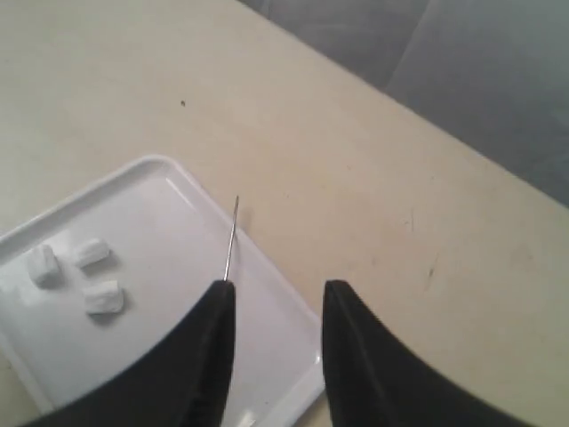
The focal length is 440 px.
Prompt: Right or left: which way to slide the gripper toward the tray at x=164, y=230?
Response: left

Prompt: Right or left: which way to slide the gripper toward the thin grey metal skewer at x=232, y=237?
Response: left

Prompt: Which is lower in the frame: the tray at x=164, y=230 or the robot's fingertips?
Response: the robot's fingertips

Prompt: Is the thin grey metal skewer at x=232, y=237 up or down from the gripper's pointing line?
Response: down

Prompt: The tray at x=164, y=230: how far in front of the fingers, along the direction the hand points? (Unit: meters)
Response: 0.26

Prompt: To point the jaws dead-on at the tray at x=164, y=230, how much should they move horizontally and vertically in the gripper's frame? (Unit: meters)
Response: left: 0.10, then down: 0.10

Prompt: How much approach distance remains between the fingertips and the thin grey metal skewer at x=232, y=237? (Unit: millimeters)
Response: 265

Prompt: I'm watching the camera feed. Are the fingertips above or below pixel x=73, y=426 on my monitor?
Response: above

